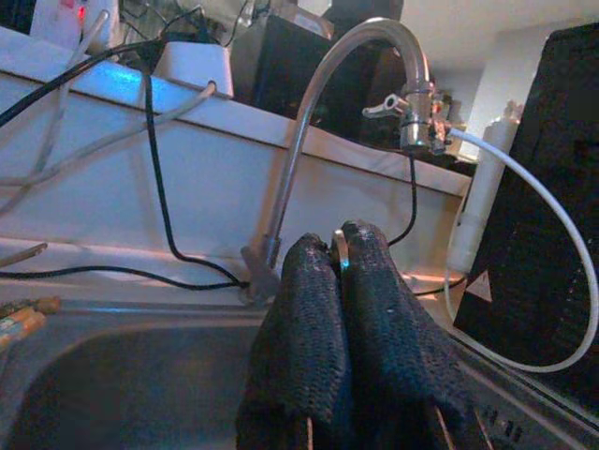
The range from the camera to the tall black box near (551, 142) is 461 mm.
The image puts point (155, 275) at a depth of 438 mm.
The distance between the lens and point (478, 311) is 522 mm.
The distance from the camera to point (380, 242) is 83 mm.
